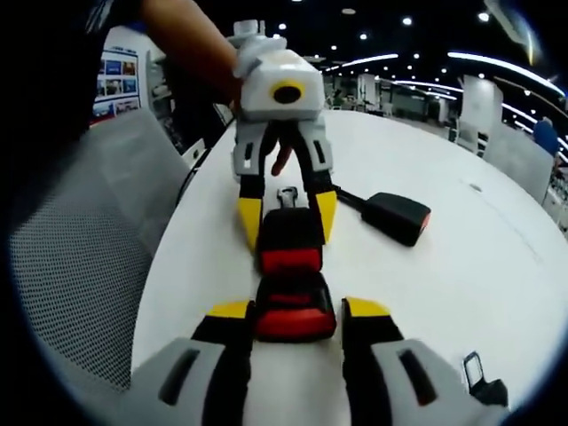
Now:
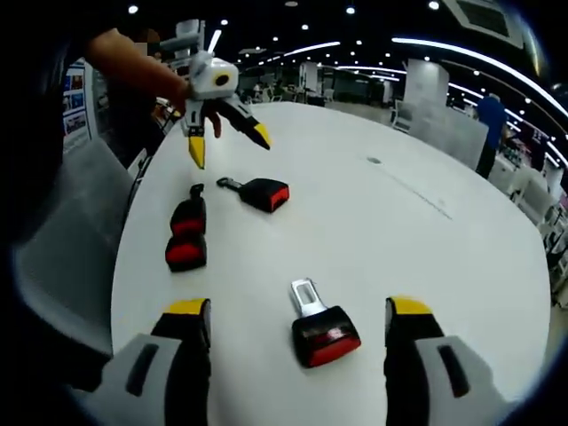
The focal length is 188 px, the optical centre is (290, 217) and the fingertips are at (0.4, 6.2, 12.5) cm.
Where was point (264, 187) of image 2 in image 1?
[406, 210]
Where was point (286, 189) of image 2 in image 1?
[428, 215]
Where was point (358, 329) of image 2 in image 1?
out of view
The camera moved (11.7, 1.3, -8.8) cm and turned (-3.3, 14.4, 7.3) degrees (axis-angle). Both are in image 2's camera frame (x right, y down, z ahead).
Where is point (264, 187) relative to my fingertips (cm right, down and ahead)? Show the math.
In image 1: (406, 210)
Lens distortion: too large to triangulate
Estimated depth ~ 28.5 cm
Right of the camera ~ -4.1 cm
Down from the camera ~ -4.6 cm
From the fingertips = (right, down, depth) - fingertips = (-4.1, -4.6, 28.5) - (0.4, 6.2, 12.5) = (-4.5, -10.8, 16.0) cm
If I closed now, would that point be between the fingertips? no
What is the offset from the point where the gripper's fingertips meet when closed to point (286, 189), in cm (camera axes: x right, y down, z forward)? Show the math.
In image 1: (428, 215)
Lens distortion: too large to triangulate
Estimated depth ~ 29.0 cm
Right of the camera = (x - centre x) * depth / focal length = (286 - 290) * 29.0 / 188 = -0.6 cm
Down from the camera = (y - centre y) * depth / focal length = (189 - 217) * 29.0 / 188 = -4.3 cm
From the fingertips = (right, down, depth) - fingertips = (-0.6, -4.3, 29.0) - (0.4, 6.2, 12.5) = (-1.0, -10.5, 16.5) cm
If I closed now, would that point be between the fingertips? no
